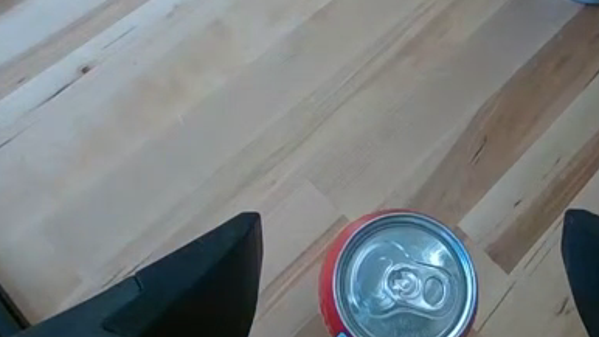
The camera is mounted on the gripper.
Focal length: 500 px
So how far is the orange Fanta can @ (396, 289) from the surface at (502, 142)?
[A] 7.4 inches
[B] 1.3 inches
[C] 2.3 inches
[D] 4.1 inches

[A] 7.4 inches

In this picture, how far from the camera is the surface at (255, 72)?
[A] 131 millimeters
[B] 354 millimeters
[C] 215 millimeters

[B] 354 millimeters

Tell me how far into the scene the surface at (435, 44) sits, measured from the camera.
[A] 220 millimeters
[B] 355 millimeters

[B] 355 millimeters

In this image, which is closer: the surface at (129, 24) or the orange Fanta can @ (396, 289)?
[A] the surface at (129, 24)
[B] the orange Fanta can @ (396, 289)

[B] the orange Fanta can @ (396, 289)

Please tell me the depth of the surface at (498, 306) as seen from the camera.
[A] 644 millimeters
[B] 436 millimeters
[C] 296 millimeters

[C] 296 millimeters

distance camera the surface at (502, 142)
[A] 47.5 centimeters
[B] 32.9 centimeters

[B] 32.9 centimeters

